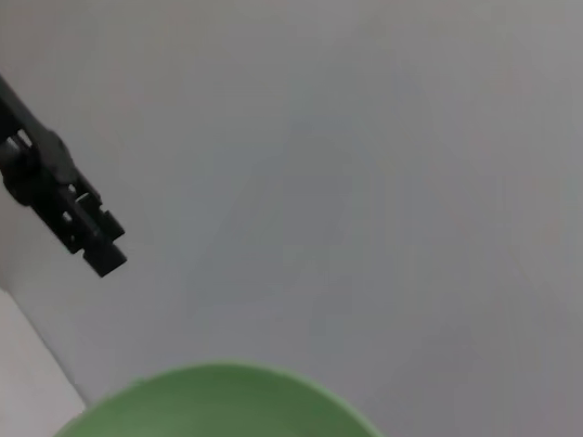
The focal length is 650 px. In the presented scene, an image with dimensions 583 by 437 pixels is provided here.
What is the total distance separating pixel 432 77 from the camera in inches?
22.32

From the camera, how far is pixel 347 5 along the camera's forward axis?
0.632 meters

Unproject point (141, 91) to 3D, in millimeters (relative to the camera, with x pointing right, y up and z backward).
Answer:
(-176, 148, -773)

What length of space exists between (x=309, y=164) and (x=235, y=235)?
0.370 feet

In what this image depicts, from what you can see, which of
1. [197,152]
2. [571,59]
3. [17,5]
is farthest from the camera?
[17,5]

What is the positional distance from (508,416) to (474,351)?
2.10 inches

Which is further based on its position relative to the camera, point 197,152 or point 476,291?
point 197,152

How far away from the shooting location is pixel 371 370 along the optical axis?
20.93 inches

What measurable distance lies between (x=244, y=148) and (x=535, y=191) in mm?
298

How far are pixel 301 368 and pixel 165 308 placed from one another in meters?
0.194

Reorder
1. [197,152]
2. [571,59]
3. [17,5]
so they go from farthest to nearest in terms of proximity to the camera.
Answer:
[17,5]
[197,152]
[571,59]

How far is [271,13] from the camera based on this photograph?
2.245 feet

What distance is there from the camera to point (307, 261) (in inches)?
24.08

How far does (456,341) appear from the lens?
1.638ft

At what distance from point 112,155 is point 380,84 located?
35.7 cm

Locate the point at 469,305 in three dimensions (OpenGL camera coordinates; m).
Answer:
(0.137, -0.067, -0.504)

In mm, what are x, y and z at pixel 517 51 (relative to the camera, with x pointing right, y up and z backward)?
(180, 133, -529)

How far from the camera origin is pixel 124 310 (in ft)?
2.423

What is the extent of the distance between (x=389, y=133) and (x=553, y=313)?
0.208 m

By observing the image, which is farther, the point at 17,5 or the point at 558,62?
the point at 17,5

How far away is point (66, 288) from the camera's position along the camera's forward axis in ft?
2.664

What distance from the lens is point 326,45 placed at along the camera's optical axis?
0.636m

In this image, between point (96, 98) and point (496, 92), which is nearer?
point (496, 92)
